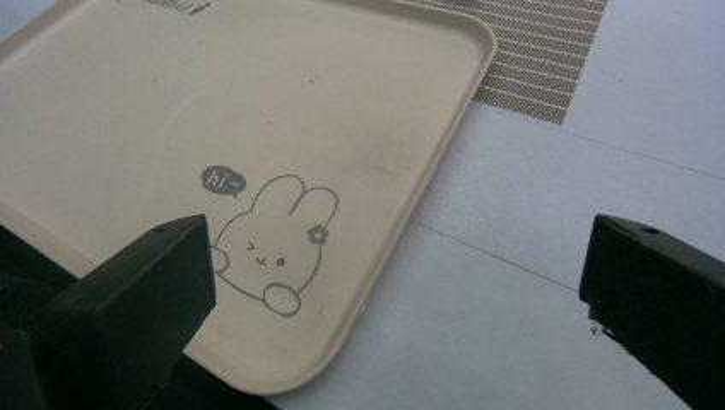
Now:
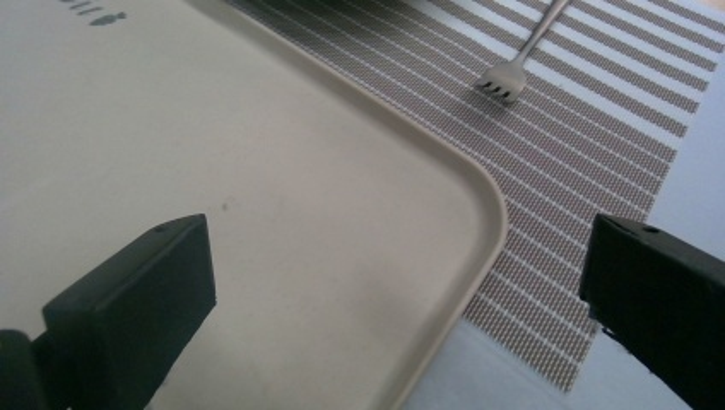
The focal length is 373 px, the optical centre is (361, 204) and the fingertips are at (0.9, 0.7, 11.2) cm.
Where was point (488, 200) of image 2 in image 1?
[480, 36]
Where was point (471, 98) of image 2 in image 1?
out of view
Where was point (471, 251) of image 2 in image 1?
[475, 69]
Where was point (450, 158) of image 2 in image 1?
[448, 18]
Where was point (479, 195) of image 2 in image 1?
[475, 36]
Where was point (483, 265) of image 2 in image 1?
[480, 72]
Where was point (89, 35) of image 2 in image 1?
[192, 20]
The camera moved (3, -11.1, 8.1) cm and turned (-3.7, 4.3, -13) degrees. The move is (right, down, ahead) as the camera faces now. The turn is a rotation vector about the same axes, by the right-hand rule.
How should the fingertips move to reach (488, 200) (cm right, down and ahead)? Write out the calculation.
Same point in image 1: (480, 36)
Lens distortion: small
Corrected for the turn = (480, 36) rotated by (3.7, -4.3, 13) degrees = (490, 39)
Shift in y = 39 - 200 = -161 px
Pixels from centre = 39 - 204 = -165 px
Depth = (focal length * move down - pixels from centre * move ahead) / shift = (373 * (-11.1) - (-165) * 8.1) / (-161) = (-4140.3 - (-1336.5)) / (-161) = -2803.8 / (-161) = 17.4 cm
Right of the camera = (x - centre x) * depth / focal length = (488 - 361) * 17.4 / 373 = 5.9 cm
Down from the camera = (y - centre y) * depth / focal length = (200 - 204) * 17.4 / 373 = -0.2 cm
From the fingertips = (right, down, depth) - fingertips = (5.9, -0.2, 17.4) - (0.9, 0.7, 11.2) = (5.0, -0.9, 6.2) cm
Between the fingers? no
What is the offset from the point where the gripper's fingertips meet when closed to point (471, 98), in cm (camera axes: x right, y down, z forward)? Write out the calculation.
Same point in image 1: out of view, so can't triangulate
Estimated depth ≈ 21.0 cm
Right of the camera = (x - centre x) * depth / focal length = (471 - 361) * 21.0 / 373 = 6.2 cm
Down from the camera = (y - centre y) * depth / focal length = (98 - 204) * 21.0 / 373 = -6.0 cm
From the fingertips = (right, down, depth) - fingertips = (6.2, -6.0, 21.0) - (0.9, 0.7, 11.2) = (5.3, -6.7, 9.8) cm
Between the fingers? no
